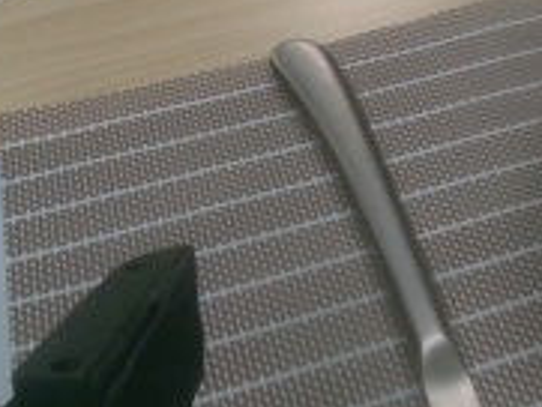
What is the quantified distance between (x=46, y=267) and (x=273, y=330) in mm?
62

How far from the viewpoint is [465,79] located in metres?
0.191

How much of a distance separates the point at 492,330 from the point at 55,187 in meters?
0.122

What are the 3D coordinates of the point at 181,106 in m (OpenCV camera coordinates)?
(-0.026, -0.028, 0.197)

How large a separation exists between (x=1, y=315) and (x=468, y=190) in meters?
0.123

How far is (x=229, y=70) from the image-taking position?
203 mm

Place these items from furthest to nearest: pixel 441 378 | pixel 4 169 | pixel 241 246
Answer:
1. pixel 4 169
2. pixel 241 246
3. pixel 441 378

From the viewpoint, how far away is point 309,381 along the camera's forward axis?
0.488ft

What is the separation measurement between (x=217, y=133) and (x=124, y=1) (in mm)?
93

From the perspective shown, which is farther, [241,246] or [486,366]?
[241,246]

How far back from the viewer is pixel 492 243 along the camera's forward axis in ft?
0.531

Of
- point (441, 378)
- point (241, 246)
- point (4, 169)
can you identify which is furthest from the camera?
point (4, 169)

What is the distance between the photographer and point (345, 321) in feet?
0.510

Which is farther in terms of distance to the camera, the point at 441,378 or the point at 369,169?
the point at 369,169

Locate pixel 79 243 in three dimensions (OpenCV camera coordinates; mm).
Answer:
(-49, 11, 176)

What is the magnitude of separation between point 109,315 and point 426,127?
0.407 ft

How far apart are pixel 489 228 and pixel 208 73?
0.096m

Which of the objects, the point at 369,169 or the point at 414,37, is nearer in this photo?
the point at 369,169

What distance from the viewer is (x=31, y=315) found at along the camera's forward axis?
16.7cm

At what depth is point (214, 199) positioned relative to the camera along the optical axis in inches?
7.03

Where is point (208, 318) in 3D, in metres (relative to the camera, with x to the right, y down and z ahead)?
(-0.015, 0.028, 0.161)

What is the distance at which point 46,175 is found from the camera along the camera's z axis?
7.43 inches

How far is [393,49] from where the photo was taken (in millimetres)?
200
